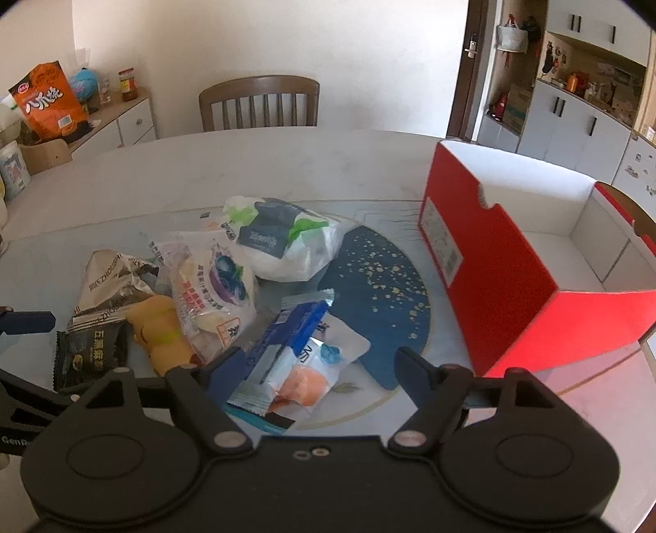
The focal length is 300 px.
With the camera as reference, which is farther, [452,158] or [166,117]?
[166,117]

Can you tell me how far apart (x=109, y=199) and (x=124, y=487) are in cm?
48.5

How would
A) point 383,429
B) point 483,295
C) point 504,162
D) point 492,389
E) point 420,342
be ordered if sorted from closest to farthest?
point 492,389
point 383,429
point 483,295
point 420,342
point 504,162

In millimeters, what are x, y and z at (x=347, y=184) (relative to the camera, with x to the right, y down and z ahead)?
(35, -131, 408)

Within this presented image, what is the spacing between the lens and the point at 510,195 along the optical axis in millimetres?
313

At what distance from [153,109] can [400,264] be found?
1252mm

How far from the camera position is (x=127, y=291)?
21.9 centimetres

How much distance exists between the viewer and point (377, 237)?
327 mm

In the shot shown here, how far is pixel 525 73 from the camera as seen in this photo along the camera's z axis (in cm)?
179.8

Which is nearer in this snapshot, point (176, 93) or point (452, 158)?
point (452, 158)

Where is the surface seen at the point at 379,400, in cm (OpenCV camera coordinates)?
(4.0, 8.5, 20.0)

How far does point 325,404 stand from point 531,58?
3.148 meters

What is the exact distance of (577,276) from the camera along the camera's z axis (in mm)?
297

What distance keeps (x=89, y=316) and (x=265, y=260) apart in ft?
0.537

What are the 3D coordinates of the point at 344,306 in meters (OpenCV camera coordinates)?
(0.020, 0.023, 0.259)

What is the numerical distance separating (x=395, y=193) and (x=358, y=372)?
0.269 metres

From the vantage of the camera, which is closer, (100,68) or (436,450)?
(436,450)

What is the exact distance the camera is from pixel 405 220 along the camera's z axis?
1.158 ft

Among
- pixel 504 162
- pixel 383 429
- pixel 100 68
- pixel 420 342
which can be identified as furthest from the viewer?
pixel 100 68

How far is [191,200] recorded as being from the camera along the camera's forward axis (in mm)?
371

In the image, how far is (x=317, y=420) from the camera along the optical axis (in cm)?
18.8

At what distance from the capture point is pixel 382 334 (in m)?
0.240

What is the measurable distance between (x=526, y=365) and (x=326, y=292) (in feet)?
0.554
